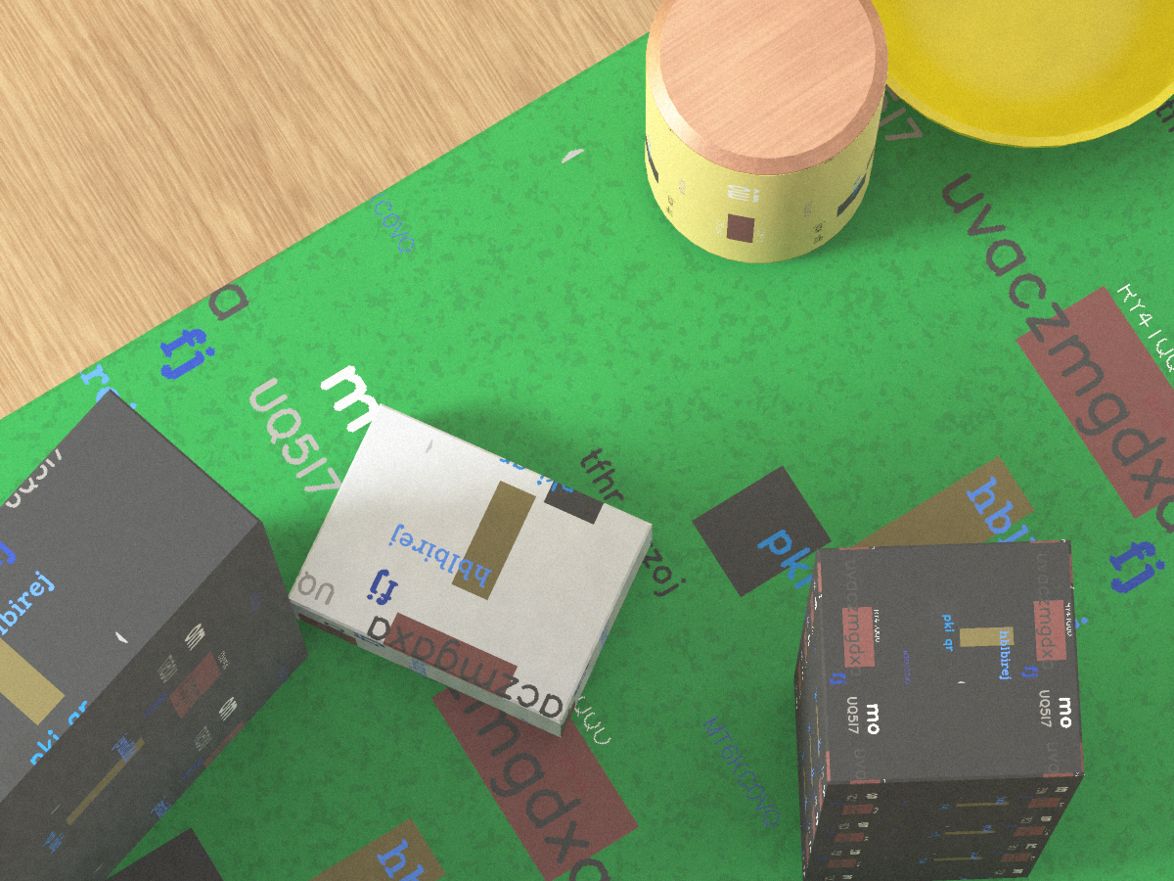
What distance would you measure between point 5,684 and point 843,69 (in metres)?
0.329

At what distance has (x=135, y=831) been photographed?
152.1cm

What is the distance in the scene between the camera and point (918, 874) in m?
1.518

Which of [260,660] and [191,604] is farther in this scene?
[260,660]

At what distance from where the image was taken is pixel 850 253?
158.1cm

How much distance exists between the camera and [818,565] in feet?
4.445

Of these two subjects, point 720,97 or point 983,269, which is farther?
point 983,269

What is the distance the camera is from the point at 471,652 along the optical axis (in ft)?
4.999

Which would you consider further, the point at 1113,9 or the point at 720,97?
the point at 1113,9

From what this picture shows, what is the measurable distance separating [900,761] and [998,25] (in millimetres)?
341

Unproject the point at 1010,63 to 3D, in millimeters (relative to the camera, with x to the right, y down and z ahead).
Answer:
(139, -124, 1591)

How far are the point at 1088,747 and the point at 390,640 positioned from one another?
0.224 metres

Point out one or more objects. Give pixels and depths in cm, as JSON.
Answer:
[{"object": "can", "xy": [762, 120], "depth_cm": 147.7}]

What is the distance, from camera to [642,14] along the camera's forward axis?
2.377m

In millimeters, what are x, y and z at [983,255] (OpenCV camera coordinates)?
(129, -60, 1580)

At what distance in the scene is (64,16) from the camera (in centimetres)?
237.9

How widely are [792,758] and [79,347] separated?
0.868 meters

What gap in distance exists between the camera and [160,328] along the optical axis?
5.174 ft
